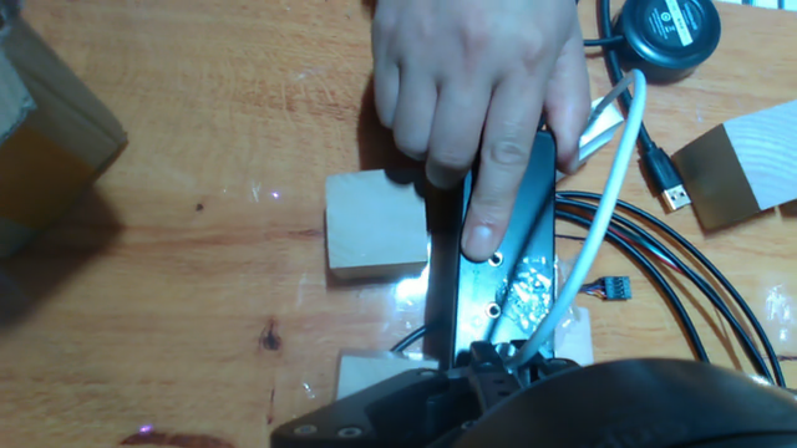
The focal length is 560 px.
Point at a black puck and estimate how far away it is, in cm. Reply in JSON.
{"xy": [670, 29], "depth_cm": 33.4}
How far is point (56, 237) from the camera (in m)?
0.316
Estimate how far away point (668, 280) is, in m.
0.325
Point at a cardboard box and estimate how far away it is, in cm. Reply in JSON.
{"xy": [62, 132], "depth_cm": 27.4}
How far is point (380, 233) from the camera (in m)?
0.272
